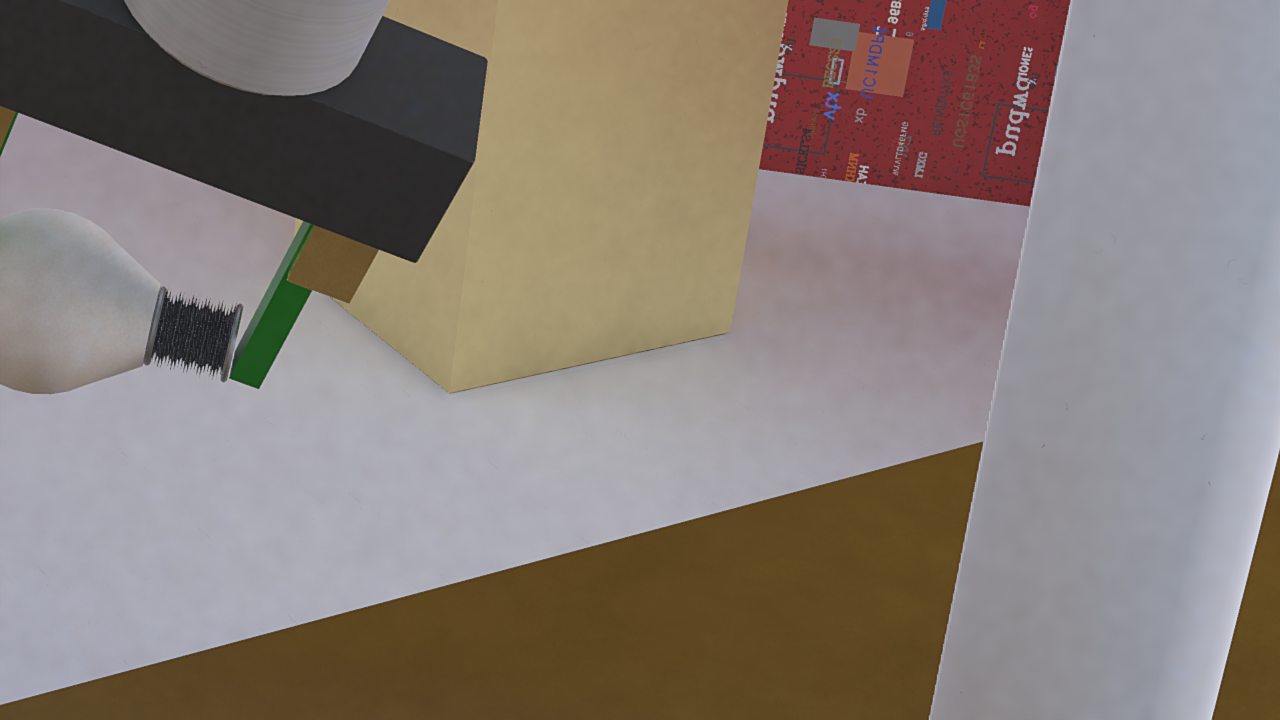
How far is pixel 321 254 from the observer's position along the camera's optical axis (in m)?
0.786

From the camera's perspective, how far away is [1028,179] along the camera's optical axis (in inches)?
132.35

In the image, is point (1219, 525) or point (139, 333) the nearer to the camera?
point (1219, 525)

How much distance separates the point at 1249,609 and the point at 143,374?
1.636 meters

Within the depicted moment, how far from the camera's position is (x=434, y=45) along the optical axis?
0.770 meters

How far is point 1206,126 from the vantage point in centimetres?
57.1

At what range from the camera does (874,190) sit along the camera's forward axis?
3.353m

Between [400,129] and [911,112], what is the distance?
2.629 m

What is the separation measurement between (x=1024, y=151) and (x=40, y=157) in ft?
3.949

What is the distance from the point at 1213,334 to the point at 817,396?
2231mm

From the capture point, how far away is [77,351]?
79.7 cm

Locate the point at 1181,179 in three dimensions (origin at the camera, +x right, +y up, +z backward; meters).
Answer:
(0.117, 0.039, -0.577)

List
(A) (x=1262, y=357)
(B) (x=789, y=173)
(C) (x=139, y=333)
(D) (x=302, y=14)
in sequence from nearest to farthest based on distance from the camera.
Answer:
(A) (x=1262, y=357), (D) (x=302, y=14), (C) (x=139, y=333), (B) (x=789, y=173)

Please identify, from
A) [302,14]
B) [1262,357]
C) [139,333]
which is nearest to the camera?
[1262,357]

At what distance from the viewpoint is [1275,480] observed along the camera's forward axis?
133.4 cm

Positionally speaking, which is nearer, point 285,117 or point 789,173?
point 285,117

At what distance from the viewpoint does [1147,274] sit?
588mm

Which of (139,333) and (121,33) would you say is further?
(139,333)

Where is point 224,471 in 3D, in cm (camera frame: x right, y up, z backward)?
(-39.1, -10.5, -250.9)

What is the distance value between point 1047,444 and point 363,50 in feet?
0.765

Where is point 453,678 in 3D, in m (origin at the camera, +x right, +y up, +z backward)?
(-0.075, -0.128, -1.076)

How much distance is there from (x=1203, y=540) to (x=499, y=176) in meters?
2.027

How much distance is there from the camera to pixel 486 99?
2560 millimetres
